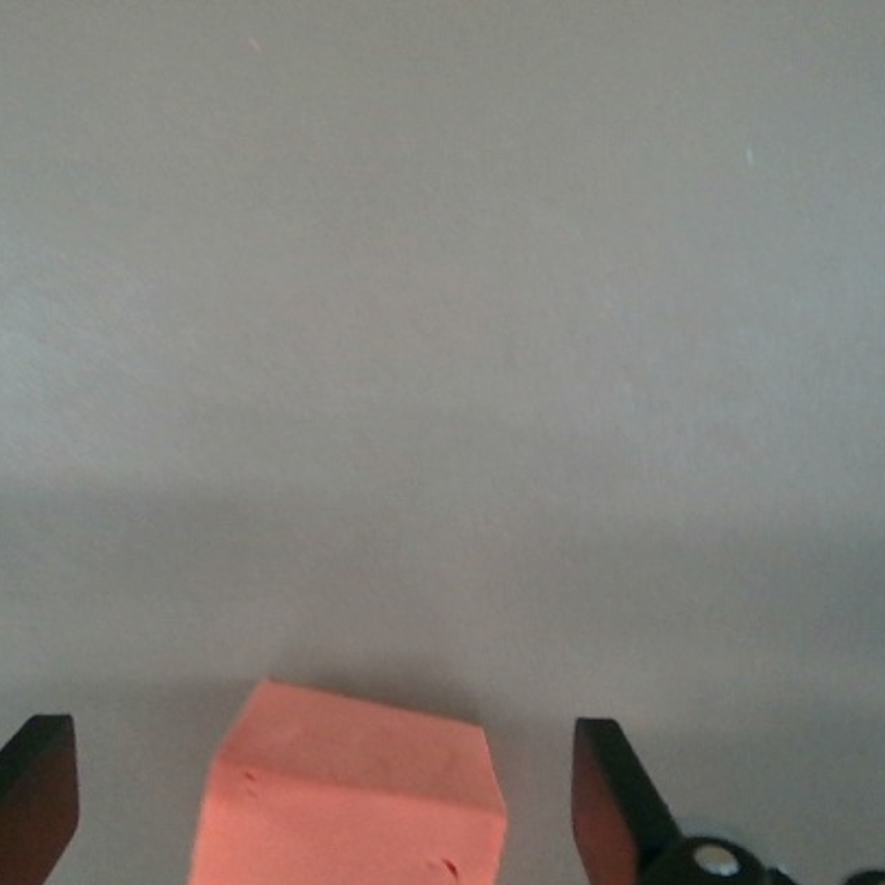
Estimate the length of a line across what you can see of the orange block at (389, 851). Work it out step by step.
Actual size ~ 5.9 cm
Endpoints: (199, 816), (496, 872)
Size in the image = sqrt((496 - 199)**2 + (872 - 816)**2) = 302 px
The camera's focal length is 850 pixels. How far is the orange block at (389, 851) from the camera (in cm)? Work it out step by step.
Depth = focal length * actual size / size in the image = 850 * 5.9 / 302 = 16.6 cm
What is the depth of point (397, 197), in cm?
23.0
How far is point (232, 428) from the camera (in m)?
0.23
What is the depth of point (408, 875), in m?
0.16
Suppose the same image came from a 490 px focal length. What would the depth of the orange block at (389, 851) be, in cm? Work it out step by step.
Depth = focal length * actual size / size in the image = 490 * 5.9 / 302 = 9.6 cm
